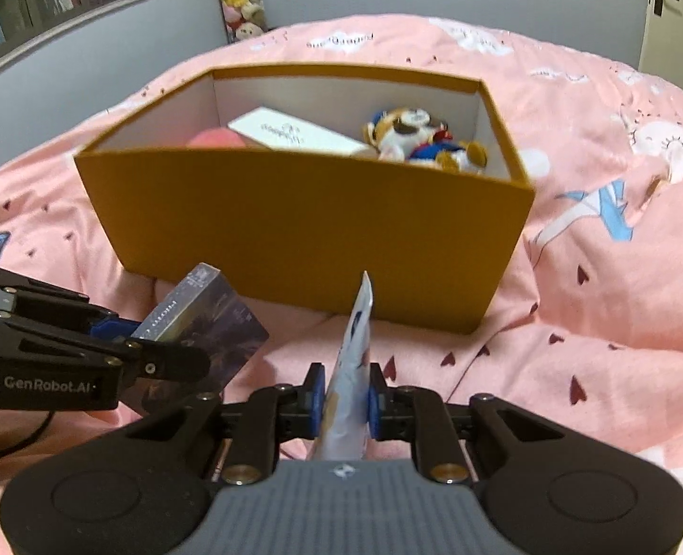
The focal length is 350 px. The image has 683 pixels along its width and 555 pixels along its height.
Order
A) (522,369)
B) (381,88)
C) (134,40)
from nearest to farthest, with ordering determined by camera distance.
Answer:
(522,369) → (381,88) → (134,40)

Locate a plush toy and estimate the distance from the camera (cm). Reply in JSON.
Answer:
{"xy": [423, 139], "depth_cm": 29.2}

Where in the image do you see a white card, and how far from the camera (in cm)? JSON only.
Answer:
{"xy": [295, 134], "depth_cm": 30.5}

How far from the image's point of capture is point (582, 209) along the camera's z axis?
9.57 inches

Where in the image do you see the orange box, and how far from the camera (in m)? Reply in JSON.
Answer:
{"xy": [305, 248], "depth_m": 0.213}

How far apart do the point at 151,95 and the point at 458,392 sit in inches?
34.40

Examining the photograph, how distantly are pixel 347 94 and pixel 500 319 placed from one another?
0.267 metres

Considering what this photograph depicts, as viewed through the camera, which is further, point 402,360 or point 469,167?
point 469,167

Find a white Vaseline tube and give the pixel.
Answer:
(352, 372)

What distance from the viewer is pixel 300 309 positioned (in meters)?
0.260

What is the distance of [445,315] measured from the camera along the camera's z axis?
0.226m

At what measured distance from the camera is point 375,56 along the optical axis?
0.648 metres

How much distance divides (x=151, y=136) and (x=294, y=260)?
0.204 m

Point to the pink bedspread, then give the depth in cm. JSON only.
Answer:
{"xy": [613, 253], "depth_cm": 20.1}

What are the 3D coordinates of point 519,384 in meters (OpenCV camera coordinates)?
(0.099, 0.059, 0.175)

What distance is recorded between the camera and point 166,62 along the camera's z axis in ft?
5.167

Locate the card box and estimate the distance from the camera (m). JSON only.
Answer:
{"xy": [205, 319], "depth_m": 0.181}

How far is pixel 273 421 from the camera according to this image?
3.06 inches

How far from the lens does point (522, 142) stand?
0.312 meters

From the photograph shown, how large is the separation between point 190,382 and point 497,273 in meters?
0.176

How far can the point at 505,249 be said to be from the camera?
17.8 cm

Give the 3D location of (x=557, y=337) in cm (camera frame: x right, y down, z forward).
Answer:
(13.1, 3.6, 18.5)

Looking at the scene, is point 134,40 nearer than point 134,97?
No
